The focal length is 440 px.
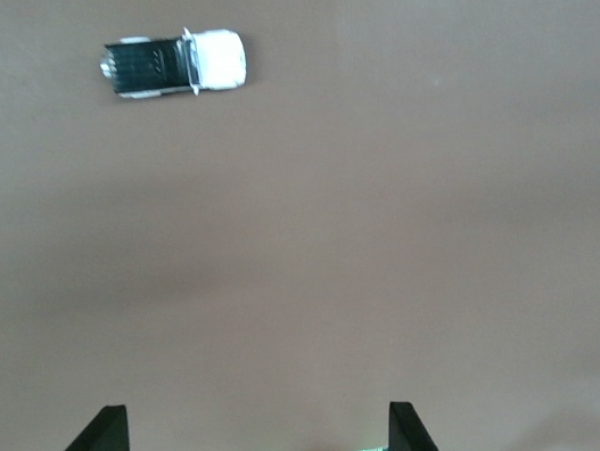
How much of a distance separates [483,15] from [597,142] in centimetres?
19.7

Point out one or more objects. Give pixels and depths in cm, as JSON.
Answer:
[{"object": "jeep", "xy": [173, 64], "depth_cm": 42.0}]

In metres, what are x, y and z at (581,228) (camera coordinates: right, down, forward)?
(0.338, 0.004, 0.536)

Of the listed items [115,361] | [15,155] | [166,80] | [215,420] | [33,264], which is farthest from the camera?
[215,420]

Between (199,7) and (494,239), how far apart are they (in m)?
0.414

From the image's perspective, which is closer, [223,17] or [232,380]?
[223,17]

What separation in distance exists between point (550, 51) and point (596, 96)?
74 mm

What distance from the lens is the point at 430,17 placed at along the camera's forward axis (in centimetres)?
45.1

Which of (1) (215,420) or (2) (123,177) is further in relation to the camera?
(1) (215,420)

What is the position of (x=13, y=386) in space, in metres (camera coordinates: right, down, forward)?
(-0.371, 0.208, 0.548)

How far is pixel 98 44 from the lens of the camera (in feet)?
1.435

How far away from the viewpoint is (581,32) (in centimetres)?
46.6

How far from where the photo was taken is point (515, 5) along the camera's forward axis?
453 millimetres

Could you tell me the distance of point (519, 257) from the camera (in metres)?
0.542

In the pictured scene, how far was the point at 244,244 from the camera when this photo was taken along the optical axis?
511 mm

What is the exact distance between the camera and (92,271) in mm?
508

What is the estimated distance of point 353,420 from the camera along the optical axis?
1.982 ft

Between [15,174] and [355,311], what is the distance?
0.418 metres
